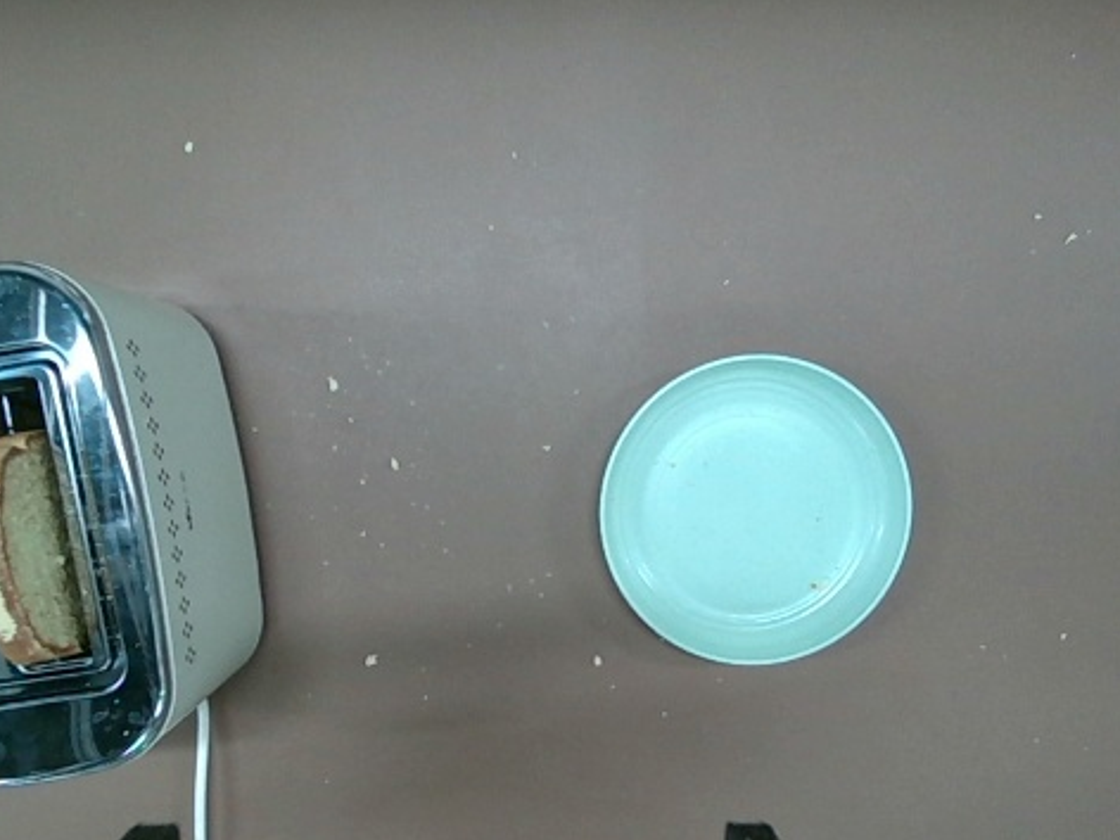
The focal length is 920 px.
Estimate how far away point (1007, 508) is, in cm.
59.9
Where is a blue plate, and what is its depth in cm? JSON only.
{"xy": [755, 494], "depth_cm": 59.3}
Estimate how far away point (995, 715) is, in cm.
61.2
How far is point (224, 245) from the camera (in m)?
0.590
